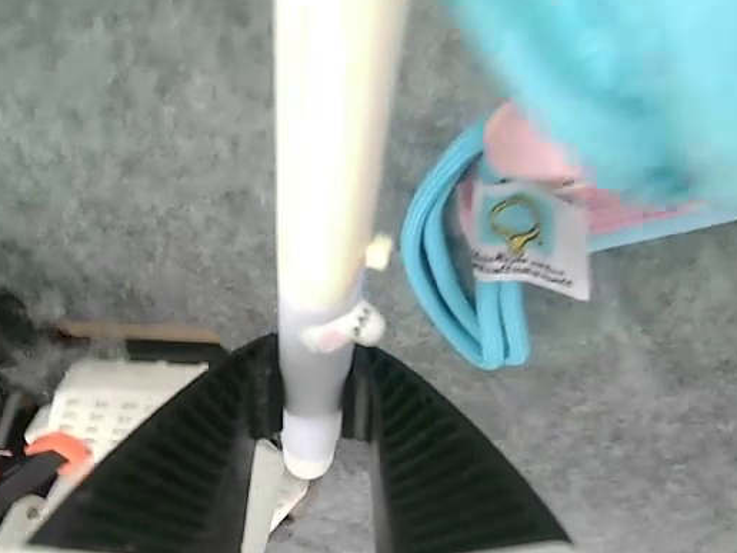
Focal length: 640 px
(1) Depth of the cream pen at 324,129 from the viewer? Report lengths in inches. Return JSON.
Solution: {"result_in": 3.1}
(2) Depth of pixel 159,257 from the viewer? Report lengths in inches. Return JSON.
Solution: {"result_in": 7.9}
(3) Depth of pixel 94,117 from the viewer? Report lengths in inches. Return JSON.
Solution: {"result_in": 6.7}
